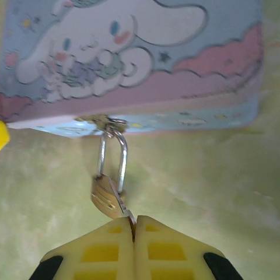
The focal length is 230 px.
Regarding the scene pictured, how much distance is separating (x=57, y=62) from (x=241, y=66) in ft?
0.339

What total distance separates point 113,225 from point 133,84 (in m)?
0.063

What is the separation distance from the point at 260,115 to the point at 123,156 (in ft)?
0.334

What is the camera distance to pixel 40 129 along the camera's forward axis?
0.159m

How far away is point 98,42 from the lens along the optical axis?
12.3cm

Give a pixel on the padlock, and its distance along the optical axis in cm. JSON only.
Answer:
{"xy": [107, 195], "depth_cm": 17.1}

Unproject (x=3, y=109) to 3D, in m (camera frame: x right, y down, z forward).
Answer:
(-0.097, -0.021, 0.155)

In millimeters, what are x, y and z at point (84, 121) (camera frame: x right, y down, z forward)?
(-33, -11, 133)

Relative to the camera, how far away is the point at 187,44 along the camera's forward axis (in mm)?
99

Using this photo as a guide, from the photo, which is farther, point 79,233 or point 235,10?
point 79,233

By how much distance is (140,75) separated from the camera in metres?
0.108

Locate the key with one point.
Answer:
[127, 214]

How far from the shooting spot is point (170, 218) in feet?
0.543

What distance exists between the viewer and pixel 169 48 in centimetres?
10.2

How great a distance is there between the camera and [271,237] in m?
0.137

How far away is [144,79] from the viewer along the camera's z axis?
0.349 ft

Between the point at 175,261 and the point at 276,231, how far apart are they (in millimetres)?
105

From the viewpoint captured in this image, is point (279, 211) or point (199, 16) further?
point (279, 211)

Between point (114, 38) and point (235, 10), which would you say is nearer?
point (235, 10)
